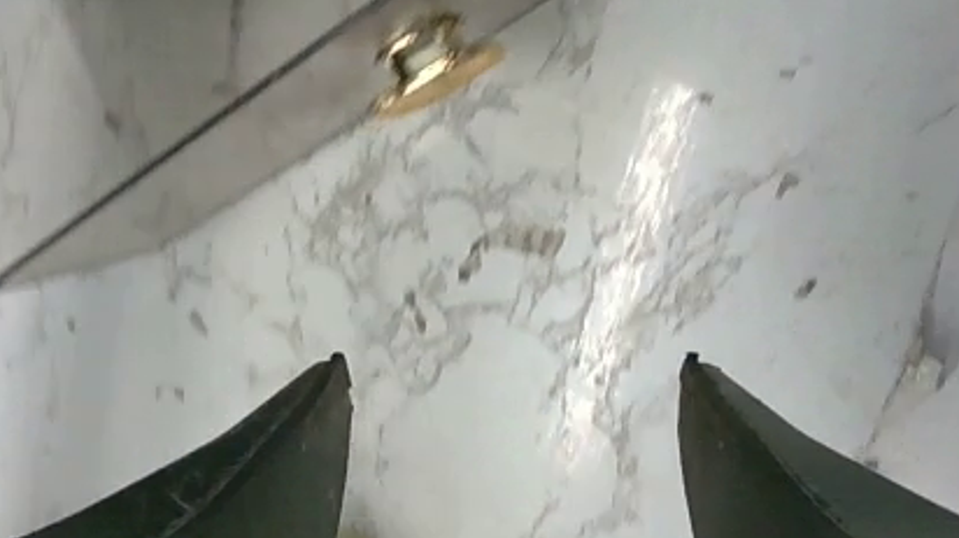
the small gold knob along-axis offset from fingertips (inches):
4.5
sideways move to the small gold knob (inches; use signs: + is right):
-0.9
